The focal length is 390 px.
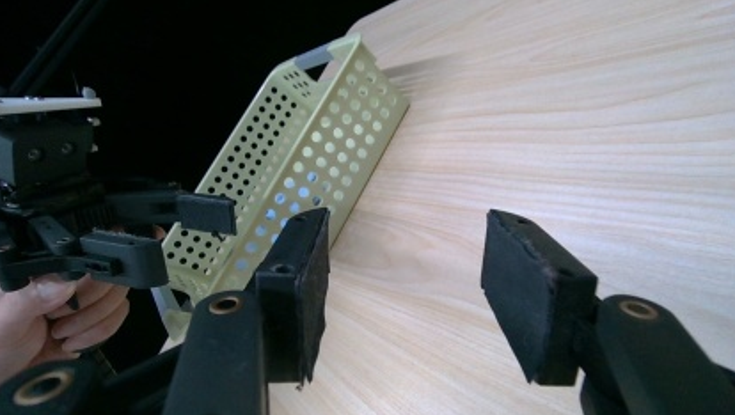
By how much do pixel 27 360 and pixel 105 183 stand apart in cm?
11.6

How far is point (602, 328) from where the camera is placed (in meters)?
0.06

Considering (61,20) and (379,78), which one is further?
(61,20)

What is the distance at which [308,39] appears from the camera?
3.312ft

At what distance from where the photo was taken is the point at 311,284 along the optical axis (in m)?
0.08

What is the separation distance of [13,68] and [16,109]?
0.80 m

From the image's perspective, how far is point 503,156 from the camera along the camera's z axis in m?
0.26

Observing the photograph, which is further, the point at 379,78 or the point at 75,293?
the point at 379,78

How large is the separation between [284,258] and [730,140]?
207 mm

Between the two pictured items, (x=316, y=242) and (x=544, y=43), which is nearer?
(x=316, y=242)

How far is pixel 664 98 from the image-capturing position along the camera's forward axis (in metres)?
0.20

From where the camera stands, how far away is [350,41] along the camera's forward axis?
0.34 metres

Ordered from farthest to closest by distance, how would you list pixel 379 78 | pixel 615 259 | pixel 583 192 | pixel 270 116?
pixel 270 116 → pixel 379 78 → pixel 583 192 → pixel 615 259

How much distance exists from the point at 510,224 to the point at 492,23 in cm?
32.2

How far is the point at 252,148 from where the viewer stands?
0.49 m

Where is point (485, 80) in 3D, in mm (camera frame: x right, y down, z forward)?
(97, -105, 318)

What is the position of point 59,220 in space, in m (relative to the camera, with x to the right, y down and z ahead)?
(-0.177, 0.008, 0.220)

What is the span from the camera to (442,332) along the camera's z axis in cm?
22.7

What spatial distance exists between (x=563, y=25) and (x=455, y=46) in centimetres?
11.2

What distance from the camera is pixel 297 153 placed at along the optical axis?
1.026ft

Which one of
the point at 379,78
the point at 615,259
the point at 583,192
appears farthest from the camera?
the point at 379,78

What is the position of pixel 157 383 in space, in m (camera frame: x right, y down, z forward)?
(-0.035, 0.029, 0.063)

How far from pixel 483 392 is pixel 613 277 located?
84 mm
